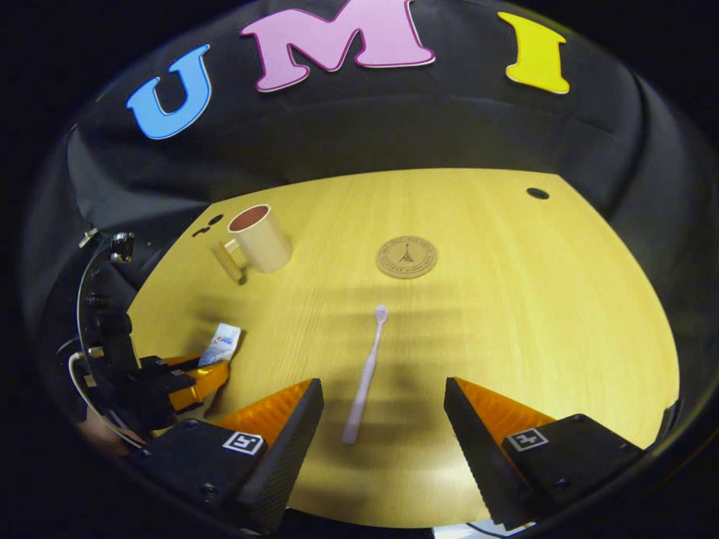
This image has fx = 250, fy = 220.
### Kindly provide the distance between the wooden tabletop seen at (531, 315) and the toothbrush seen at (366, 376). A rough figure will do.
208 millimetres

### Where along the depth axis is the toothbrush seen at (366, 376), counting from the camera? A rough figure will do.
224 millimetres

### From the camera's point of view, is the spot at (409, 264) or the wooden tabletop seen at (531, 315) farther away?
The spot at (409, 264)

### Which is farther from the spot the photo was taken from, the spot at (419, 204) or the spot at (193, 305)?
The spot at (419, 204)

